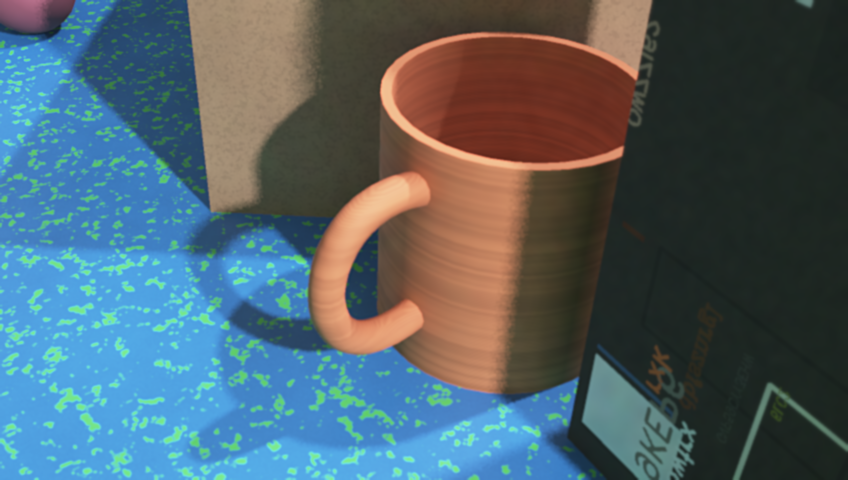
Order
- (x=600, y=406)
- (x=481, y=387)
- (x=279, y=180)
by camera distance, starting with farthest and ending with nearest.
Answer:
(x=279, y=180), (x=481, y=387), (x=600, y=406)

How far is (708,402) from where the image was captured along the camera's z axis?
22.3cm

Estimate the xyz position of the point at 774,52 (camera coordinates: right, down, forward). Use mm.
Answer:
(64, -34, 178)

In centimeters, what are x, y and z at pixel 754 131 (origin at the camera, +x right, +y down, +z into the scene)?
(6.3, -2.1, 18.7)

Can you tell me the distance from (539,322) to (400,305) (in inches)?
1.63

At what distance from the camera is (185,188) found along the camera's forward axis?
14.70 inches

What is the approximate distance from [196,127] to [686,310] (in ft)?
0.827

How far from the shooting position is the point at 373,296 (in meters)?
0.328

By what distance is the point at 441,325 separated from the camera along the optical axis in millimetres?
285

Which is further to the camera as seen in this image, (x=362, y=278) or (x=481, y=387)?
(x=362, y=278)

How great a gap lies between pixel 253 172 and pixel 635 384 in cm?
16.7

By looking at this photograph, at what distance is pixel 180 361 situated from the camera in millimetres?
300

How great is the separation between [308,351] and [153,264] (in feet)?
0.229

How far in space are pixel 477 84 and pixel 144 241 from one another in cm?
13.1

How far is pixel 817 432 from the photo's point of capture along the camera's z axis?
19.7 centimetres

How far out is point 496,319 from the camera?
0.277m

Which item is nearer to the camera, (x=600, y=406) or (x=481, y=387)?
(x=600, y=406)

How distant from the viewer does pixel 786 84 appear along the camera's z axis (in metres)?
0.178

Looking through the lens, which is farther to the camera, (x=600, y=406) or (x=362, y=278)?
(x=362, y=278)

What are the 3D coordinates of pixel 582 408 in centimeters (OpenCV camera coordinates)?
(4.4, 4.6, 26.9)

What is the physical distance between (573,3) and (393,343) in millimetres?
122

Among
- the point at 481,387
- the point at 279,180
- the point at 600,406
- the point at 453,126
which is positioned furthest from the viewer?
the point at 279,180

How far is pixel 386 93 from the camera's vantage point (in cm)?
27.4
